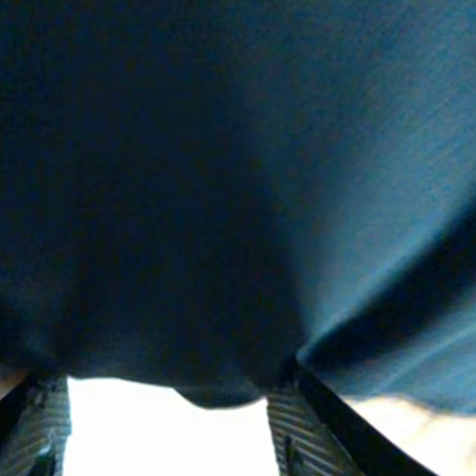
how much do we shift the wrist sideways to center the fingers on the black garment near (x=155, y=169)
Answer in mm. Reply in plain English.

Roughly 2 mm to the left for the black garment near (x=155, y=169).

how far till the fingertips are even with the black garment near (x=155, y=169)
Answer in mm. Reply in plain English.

About 14 mm.

